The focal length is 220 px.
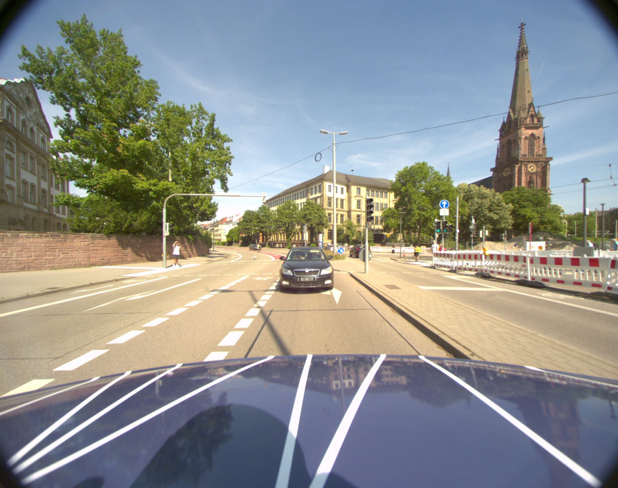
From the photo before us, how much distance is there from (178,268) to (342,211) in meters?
54.2

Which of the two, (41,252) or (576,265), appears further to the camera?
(41,252)

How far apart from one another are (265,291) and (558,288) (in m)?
11.3

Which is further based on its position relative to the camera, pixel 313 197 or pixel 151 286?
pixel 313 197

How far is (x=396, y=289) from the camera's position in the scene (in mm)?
6929

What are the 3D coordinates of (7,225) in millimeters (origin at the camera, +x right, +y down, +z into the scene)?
(-34840, -2402, 24931)

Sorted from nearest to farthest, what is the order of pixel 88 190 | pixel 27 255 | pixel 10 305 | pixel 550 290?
pixel 10 305
pixel 550 290
pixel 27 255
pixel 88 190

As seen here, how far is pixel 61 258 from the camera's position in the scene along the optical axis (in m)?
13.5

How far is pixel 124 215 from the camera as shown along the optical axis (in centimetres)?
1547

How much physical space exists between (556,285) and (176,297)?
12.7 meters

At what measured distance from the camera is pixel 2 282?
9497mm

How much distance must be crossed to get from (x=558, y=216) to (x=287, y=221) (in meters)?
80.0

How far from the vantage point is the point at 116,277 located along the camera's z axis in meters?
11.6

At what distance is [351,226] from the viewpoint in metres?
57.2

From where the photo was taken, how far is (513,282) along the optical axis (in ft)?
32.2

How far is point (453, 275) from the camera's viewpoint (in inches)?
464

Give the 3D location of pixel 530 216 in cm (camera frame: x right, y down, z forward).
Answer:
(5938, -820, 5847)

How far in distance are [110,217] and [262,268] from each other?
467 inches

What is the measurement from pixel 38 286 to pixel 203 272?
6440 mm

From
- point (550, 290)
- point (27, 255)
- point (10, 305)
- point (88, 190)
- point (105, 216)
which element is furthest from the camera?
point (88, 190)

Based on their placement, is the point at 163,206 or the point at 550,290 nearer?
the point at 550,290

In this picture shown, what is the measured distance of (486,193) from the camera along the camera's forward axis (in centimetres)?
4808

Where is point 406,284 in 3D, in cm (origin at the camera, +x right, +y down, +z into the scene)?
(385, 152, 866)
